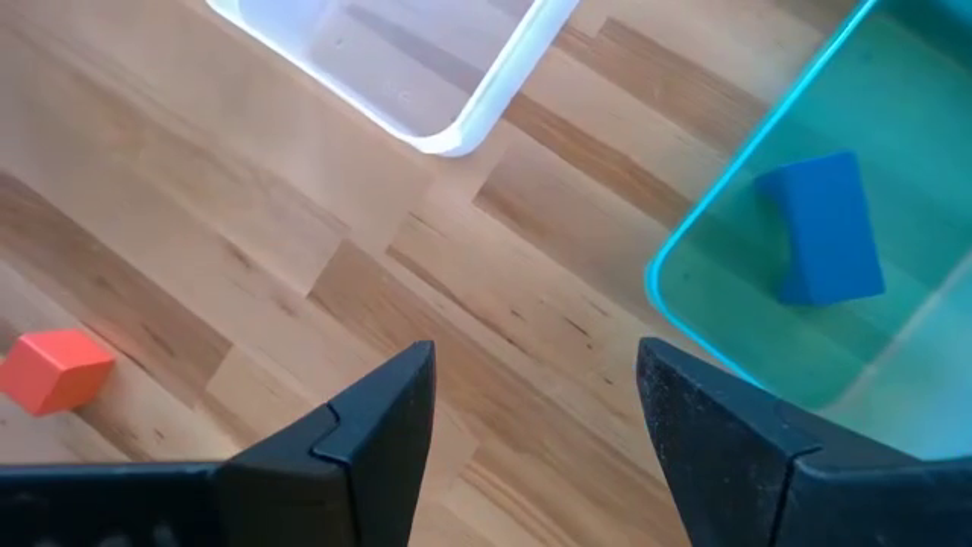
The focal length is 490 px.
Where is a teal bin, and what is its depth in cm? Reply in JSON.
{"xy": [866, 359], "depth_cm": 23.3}
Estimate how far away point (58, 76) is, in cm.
27.7
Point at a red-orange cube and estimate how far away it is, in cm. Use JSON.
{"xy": [55, 369], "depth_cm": 24.3}
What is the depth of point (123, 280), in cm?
27.2
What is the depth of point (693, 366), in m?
0.09
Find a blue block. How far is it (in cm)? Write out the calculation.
Location: (814, 189)
Edge pixels: (803, 161), (835, 303)
Span in pixels = √((835 − 803)² + (303 − 161)²) = 146 px
Actual span ≈ 6.1 cm
Distance from the camera = focal length × actual span / span in pixels = 490 × 6.1 / 146 = 20.5 cm
